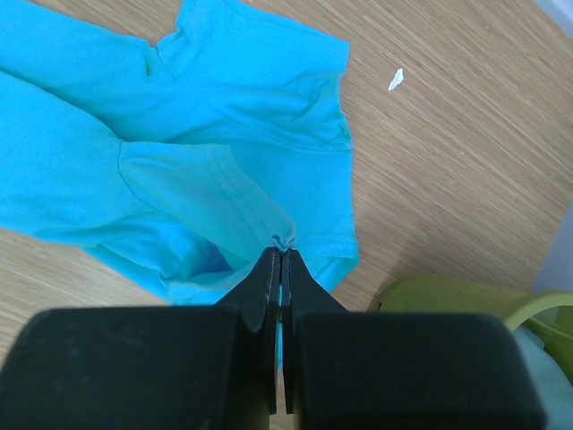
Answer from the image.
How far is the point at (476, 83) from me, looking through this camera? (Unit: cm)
41.0 cm
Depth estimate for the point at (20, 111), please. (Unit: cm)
27.3 cm
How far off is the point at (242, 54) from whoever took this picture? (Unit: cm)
33.0 cm
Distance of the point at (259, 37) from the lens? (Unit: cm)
33.4 cm
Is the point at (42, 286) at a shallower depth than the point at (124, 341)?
no
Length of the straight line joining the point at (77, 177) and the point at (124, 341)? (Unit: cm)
29.6 cm
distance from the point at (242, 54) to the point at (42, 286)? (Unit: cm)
27.4 cm
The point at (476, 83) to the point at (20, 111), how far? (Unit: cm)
46.1 cm
